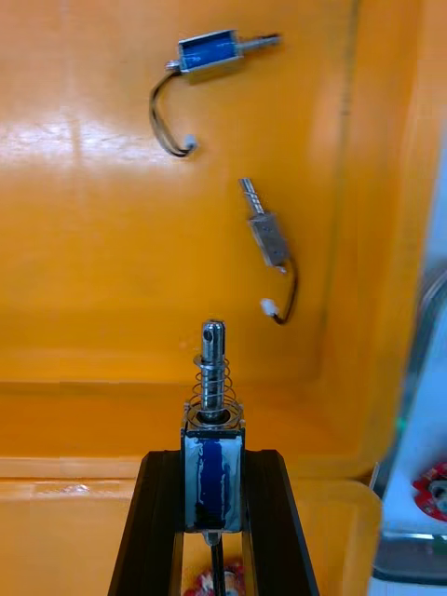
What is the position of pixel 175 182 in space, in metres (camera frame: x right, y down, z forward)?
(-0.023, -0.063, 0.214)

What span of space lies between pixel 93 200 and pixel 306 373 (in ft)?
0.589

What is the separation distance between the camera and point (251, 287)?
0.769 ft

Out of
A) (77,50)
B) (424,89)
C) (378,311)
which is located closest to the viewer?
(424,89)

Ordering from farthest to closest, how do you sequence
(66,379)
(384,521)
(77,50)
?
(384,521) → (66,379) → (77,50)

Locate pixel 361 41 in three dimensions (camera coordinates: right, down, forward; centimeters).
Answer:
(7.7, -13.0, 19.0)

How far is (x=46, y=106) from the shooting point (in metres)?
0.202

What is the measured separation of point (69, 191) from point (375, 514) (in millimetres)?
258

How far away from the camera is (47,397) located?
247 millimetres

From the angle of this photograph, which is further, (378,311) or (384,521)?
(384,521)

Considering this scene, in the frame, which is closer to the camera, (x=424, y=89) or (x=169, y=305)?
(x=424, y=89)

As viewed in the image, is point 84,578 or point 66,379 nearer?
point 66,379

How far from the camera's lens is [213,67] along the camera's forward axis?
0.196 meters

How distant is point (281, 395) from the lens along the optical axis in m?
0.245

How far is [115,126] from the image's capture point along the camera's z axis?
0.205 meters

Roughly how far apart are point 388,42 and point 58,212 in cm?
19.3

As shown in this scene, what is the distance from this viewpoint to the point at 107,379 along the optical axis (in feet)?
0.831

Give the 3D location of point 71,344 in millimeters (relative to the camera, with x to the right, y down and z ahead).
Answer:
(-96, 37, 245)

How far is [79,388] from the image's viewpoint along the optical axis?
25.2cm

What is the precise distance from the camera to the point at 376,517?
207 millimetres

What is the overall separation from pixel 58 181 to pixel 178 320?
112mm

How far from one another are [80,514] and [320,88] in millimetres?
346

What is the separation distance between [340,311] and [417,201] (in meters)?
0.085
